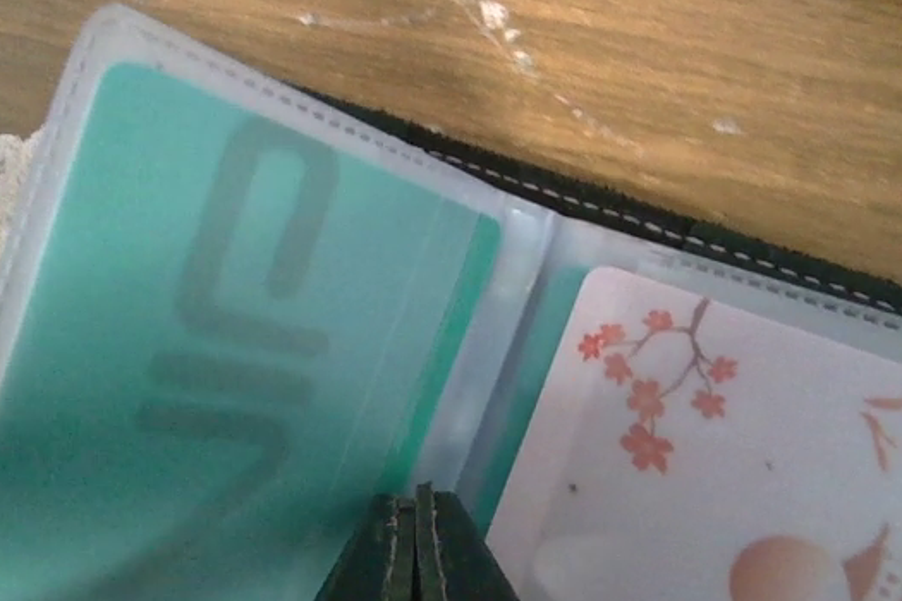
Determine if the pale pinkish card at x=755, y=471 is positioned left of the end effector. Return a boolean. false
